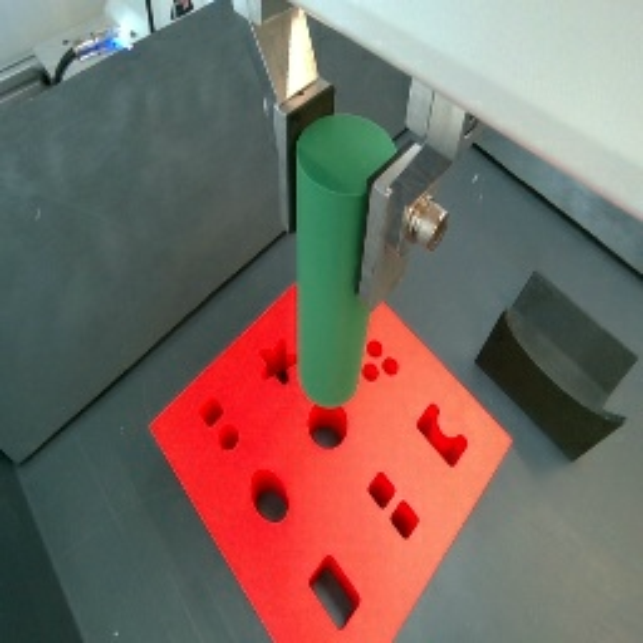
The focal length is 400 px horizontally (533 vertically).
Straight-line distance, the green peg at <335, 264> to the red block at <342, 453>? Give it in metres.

0.228 m

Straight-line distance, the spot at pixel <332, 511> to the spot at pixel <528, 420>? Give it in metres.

0.230 m

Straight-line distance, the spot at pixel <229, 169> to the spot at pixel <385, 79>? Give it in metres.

0.250 m

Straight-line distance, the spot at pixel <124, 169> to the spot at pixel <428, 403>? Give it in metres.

0.344 m

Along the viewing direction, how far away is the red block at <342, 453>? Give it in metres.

0.338 m

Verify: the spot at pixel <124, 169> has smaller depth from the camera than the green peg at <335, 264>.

No

